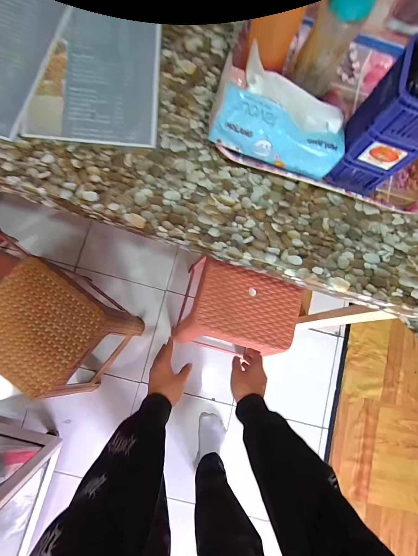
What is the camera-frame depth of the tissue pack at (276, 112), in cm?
44.1
